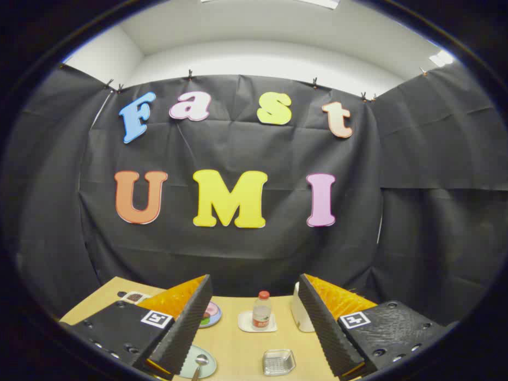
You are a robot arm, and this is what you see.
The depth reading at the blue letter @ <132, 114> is 0.723 metres.
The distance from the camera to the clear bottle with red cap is 0.419 metres.
